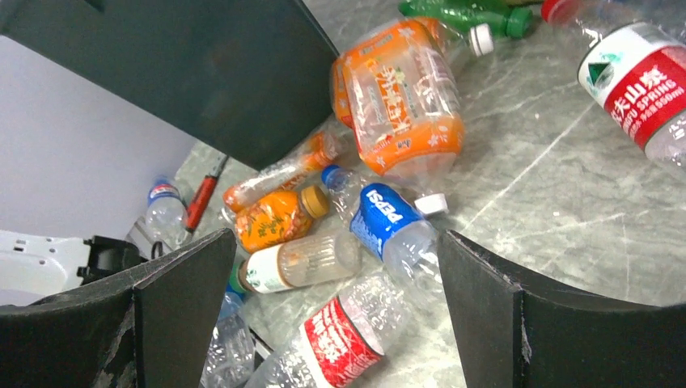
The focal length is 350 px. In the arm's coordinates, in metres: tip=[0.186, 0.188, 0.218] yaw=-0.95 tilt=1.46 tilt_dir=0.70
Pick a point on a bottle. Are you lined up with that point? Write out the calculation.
Bottle: at (629, 58)
Spot straight below the gripper: (482, 325)
Error right in the image: about 0.162 m
Error up in the image: about 0.162 m
Image right, in the arm's axes = (cos(yaw), sin(yaw)) = (cos(-0.95), sin(-0.95)) = (0.582, -0.813)
Image up, in the arm's axes = (-sin(yaw), cos(yaw)) = (0.813, 0.582)
Move = error right * image right + error up * image up = 0.162 * (0.582, -0.813) + 0.162 * (0.813, 0.582) = (0.226, -0.037) m
Goal = tip + move = (0.186, 0.188) + (0.226, -0.037) = (0.412, 0.151) m
Distance to move = sqrt(0.226^2 + (-0.037)^2) = 0.229 m
Lined up (within 0.02 m)? 0.229 >= 0.02, so no
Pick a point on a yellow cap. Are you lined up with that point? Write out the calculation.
Yellow cap: at (313, 197)
Spot straight below the gripper: (482, 325)
Error right in the image: about -0.159 m
Error up in the image: about 0.159 m
Image right, in the arm's axes = (cos(yaw), sin(yaw)) = (cos(-0.95), sin(-0.95)) = (0.582, -0.813)
Image up, in the arm's axes = (-sin(yaw), cos(yaw)) = (0.813, 0.582)
Move = error right * image right + error up * image up = -0.159 * (0.582, -0.813) + 0.159 * (0.813, 0.582) = (0.037, 0.222) m
Goal = tip + move = (0.186, 0.188) + (0.037, 0.222) = (0.223, 0.410) m
Distance to move = sqrt(0.037^2 + 0.222^2) = 0.225 m
Lined up (within 0.02 m)? 0.225 >= 0.02, so no
